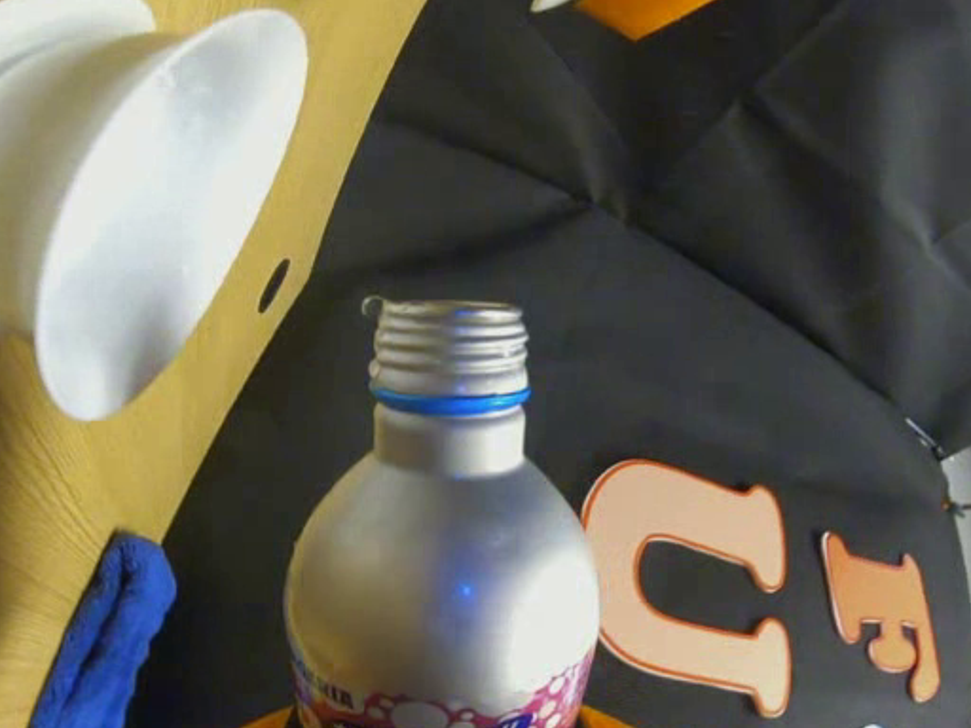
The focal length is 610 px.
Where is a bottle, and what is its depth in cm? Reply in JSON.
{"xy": [442, 607], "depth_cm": 9.2}
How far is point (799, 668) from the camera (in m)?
0.593
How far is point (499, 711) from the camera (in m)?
0.094
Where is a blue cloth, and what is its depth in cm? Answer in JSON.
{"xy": [84, 683], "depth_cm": 30.4}
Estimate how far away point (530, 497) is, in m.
0.103
